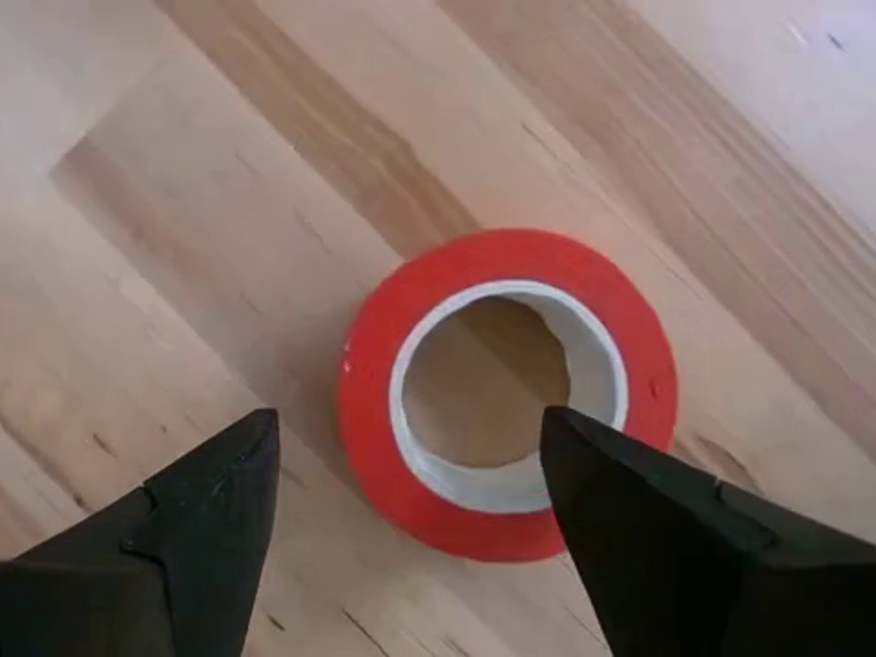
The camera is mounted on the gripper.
[INFO] fingertip-to-red tape roll distance (cm): 2
